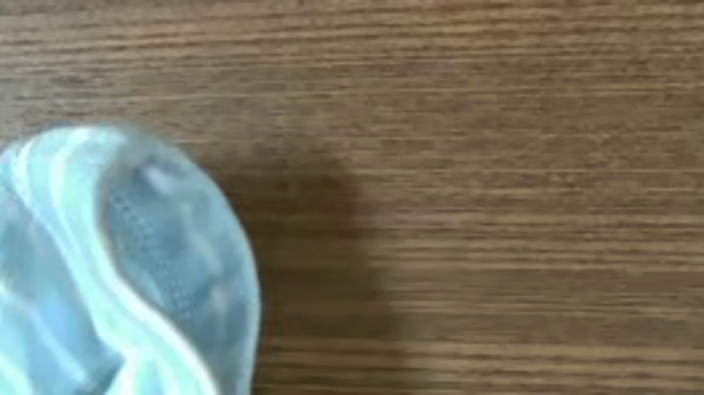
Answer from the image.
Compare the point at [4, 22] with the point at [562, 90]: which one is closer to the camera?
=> point at [562, 90]
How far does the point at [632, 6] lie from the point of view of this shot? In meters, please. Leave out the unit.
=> 0.162
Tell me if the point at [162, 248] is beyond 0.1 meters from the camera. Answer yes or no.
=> Yes
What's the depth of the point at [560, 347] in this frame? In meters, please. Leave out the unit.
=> 0.159
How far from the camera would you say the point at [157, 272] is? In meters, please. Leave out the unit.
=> 0.156
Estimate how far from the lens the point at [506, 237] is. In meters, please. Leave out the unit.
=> 0.163
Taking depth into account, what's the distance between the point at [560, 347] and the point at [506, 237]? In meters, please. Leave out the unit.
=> 0.023
